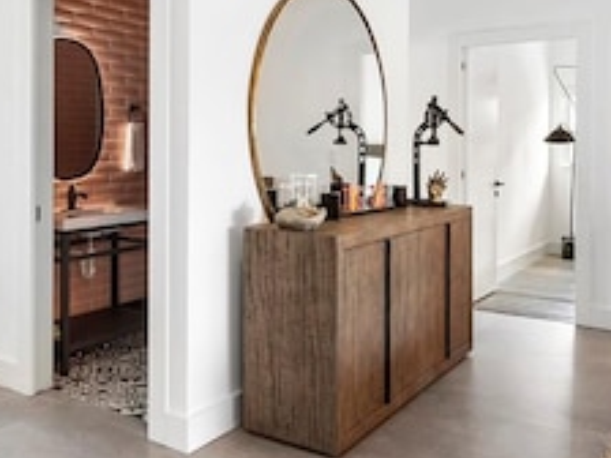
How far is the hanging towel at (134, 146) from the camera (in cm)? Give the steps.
Edge pixels: (134, 121), (134, 172)
Real span: about 37.5 cm
Span in pixels = 172 - 121 = 51 px
Focal length: about 710 px
Distance = focal length * real span / span in pixels = 710 * 37.5 / 51 = 522.1 cm
